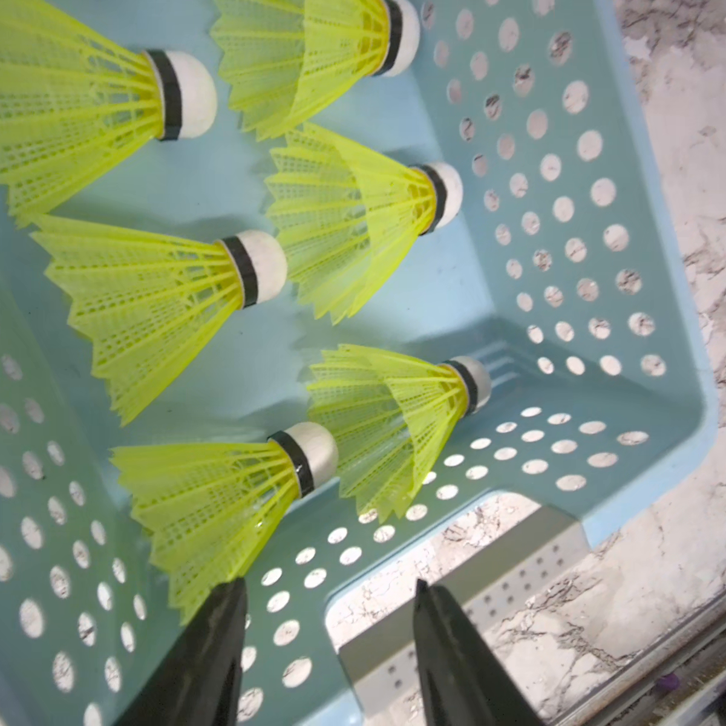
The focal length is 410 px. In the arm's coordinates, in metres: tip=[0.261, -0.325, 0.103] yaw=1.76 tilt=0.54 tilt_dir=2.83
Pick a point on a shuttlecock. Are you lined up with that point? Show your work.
Shuttlecock: pixel (367, 207)
Where the gripper would land: (281, 511)
Gap right in the image ≈ 0.030 m
Gap up in the image ≈ 0.106 m
Image right, in the arm's axes = (cos(yaw), sin(yaw)) = (cos(1.76), sin(1.76)) = (-0.188, 0.982)
Image up, in the arm's axes = (-sin(yaw), cos(yaw)) = (-0.982, -0.188)
Move = gap right * image right + gap up * image up = 0.030 * (-0.188, 0.982) + 0.106 * (-0.982, -0.188) = (-0.110, 0.010) m
New position = tip + move = (0.261, -0.325) + (-0.110, 0.010) = (0.151, -0.315) m
Length of the move = sqrt((-0.110)^2 + 0.010^2) = 0.110 m
Lined up (within 0.02 m)? 0.110 >= 0.02, so no
